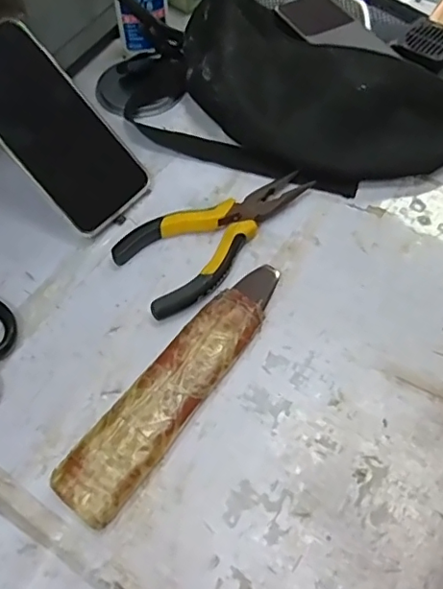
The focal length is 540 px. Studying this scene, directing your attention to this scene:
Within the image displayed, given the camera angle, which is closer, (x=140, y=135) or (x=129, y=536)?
(x=129, y=536)

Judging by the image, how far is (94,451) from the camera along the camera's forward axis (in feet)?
0.99

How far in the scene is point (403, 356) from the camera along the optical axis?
0.35m

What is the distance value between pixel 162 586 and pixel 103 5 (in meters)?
0.46

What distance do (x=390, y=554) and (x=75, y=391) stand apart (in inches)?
7.70

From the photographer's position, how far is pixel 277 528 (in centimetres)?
30.3

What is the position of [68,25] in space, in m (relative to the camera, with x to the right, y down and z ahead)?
(-0.136, -0.240, 0.448)

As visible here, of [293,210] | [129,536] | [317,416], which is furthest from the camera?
[293,210]

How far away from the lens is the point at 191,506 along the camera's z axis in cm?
30.8

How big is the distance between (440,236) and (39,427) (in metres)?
0.30

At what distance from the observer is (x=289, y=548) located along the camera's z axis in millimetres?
299

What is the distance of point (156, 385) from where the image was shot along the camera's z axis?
1.059 ft

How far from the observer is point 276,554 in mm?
297

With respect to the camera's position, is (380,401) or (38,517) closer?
(38,517)

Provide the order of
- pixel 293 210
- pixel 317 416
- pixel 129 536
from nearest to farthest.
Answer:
pixel 129 536 < pixel 317 416 < pixel 293 210

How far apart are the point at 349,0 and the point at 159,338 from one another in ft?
1.29

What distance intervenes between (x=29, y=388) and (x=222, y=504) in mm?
137

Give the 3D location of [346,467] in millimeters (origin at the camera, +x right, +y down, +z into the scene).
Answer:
(69, 96, 319)

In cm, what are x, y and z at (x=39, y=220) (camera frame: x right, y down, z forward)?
(-14.1, -5.8, 40.4)

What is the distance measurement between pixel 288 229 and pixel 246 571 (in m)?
0.22

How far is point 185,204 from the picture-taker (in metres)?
0.41

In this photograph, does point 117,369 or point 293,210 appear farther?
point 293,210

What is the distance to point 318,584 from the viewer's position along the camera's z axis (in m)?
0.29
